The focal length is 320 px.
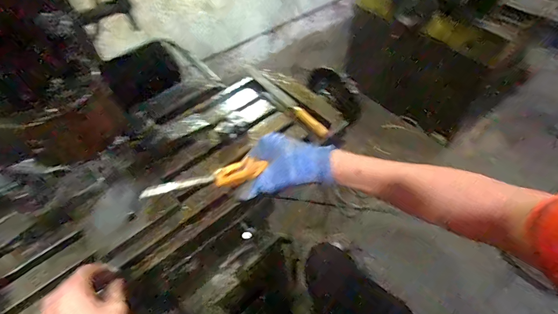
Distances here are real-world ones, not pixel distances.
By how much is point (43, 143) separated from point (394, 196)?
0.488 metres

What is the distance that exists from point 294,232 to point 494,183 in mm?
405

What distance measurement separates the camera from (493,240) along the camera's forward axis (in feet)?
1.209

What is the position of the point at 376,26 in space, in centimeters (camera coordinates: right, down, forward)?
(34.8, -46.8, 116.1)

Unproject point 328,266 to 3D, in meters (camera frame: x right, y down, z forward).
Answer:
(0.103, 0.230, 0.676)

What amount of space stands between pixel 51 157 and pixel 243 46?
1704mm

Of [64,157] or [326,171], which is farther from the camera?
[64,157]

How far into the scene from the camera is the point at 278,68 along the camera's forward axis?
2361mm

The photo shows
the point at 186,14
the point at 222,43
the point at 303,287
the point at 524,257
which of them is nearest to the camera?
the point at 524,257

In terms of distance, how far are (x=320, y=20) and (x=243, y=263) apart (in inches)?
83.86

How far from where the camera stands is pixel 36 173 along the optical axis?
1.488 feet

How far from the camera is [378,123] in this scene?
812 millimetres

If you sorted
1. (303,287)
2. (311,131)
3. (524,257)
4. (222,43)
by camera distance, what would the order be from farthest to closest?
(222,43) → (303,287) → (311,131) → (524,257)

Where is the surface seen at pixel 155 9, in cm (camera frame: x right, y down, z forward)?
(-61.1, -72.8, 160.1)

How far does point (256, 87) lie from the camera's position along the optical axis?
69.2cm

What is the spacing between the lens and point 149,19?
5.265 feet

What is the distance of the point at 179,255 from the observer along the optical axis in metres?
0.601

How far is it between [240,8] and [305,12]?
623 millimetres

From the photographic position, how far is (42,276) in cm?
49.0

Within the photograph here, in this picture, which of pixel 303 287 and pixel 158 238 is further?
pixel 303 287

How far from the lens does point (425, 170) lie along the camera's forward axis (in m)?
0.382

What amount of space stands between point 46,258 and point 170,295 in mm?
204

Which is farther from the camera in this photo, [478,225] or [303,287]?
[303,287]
